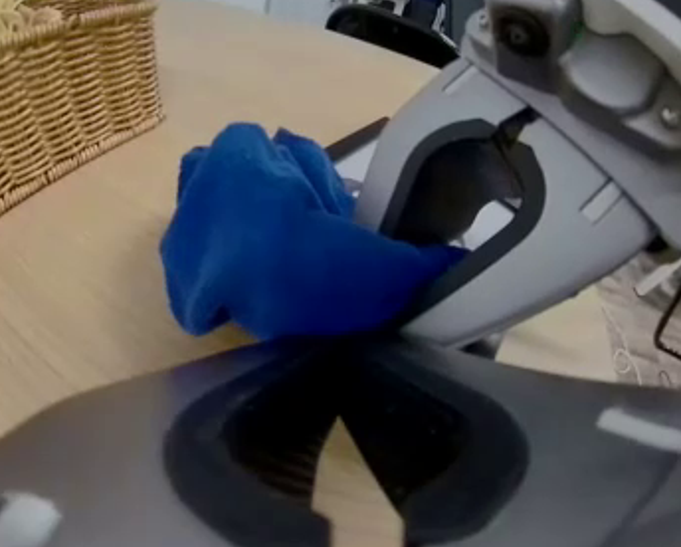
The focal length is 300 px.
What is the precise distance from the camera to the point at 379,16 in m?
0.53

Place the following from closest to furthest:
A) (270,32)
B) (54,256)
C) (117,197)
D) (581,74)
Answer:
(581,74), (54,256), (117,197), (270,32)

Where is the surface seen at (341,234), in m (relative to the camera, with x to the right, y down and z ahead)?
(0.000, -0.013, 0.100)

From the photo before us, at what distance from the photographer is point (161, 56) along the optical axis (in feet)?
0.78

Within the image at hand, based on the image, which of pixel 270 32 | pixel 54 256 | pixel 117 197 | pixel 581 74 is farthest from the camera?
pixel 270 32

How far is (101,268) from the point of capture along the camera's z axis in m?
0.12

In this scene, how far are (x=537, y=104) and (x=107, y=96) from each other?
23.0 centimetres

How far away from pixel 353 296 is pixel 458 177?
70 millimetres

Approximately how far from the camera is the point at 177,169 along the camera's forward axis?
16.4 cm

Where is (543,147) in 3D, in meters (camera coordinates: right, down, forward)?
(0.077, -0.042, 0.093)

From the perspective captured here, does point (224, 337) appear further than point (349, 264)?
Yes

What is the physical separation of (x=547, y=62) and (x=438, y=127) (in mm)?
49

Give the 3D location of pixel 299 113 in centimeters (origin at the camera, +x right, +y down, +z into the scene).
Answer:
(-3.5, -13.7, 23.1)

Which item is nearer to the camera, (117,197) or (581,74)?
(581,74)

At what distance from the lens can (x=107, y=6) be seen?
0.411 feet

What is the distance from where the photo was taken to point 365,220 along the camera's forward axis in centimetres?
13.0

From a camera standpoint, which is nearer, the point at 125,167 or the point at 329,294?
the point at 329,294

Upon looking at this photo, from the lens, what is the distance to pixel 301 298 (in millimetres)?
82

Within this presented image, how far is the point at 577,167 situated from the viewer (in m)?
0.09

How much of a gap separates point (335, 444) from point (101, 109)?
8.59 inches

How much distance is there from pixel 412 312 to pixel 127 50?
212 mm

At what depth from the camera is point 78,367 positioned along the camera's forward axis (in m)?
0.10
